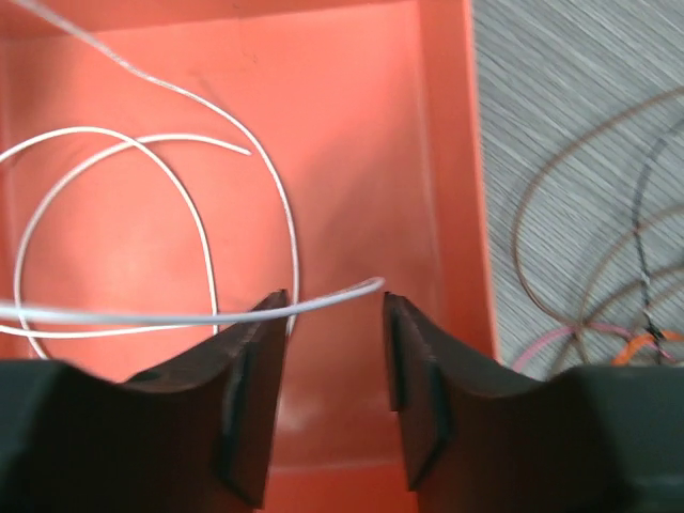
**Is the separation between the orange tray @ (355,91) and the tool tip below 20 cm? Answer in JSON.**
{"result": true}

